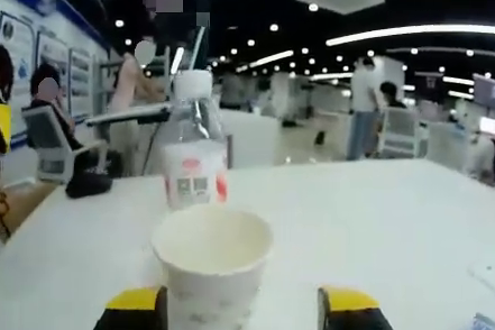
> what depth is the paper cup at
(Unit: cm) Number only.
12.9
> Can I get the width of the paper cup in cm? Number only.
5.6
